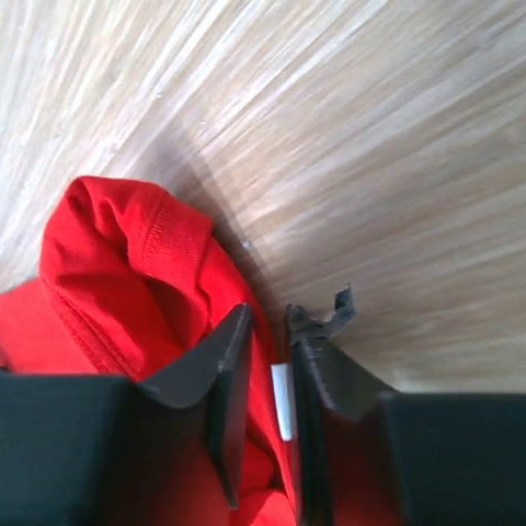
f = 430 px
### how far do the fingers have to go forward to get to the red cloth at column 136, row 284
Roughly 2.0cm.

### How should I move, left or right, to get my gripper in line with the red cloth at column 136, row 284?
Left, I think.

